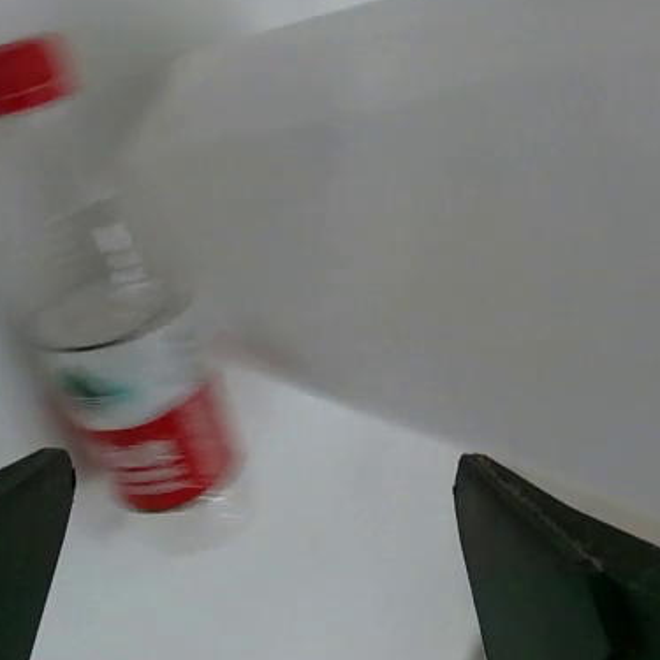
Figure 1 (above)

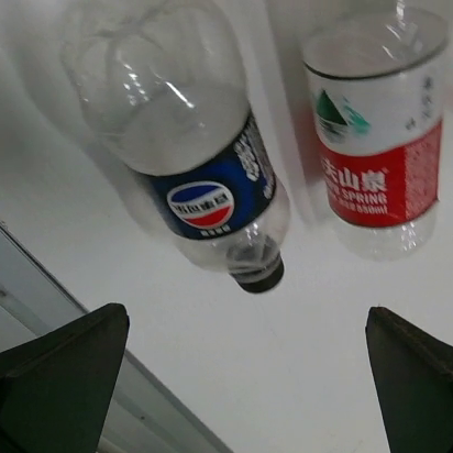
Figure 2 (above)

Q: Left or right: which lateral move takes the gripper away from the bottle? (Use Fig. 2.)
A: left
